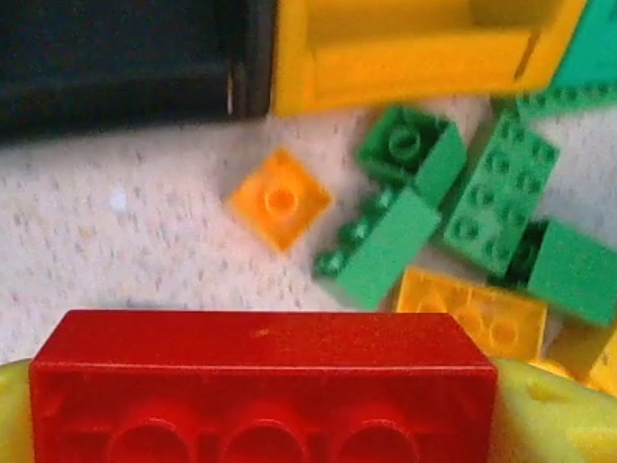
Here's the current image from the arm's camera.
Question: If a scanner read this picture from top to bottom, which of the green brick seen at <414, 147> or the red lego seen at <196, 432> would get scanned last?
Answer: The red lego

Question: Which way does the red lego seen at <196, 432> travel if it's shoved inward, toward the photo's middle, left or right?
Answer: Right

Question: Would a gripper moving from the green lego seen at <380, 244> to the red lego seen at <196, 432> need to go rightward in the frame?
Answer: No

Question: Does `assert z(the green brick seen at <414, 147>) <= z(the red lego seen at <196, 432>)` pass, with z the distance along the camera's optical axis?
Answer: No

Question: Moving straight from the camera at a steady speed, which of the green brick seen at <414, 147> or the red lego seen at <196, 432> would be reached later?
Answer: The green brick

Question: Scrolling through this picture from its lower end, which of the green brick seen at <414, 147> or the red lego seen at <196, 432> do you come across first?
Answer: The red lego

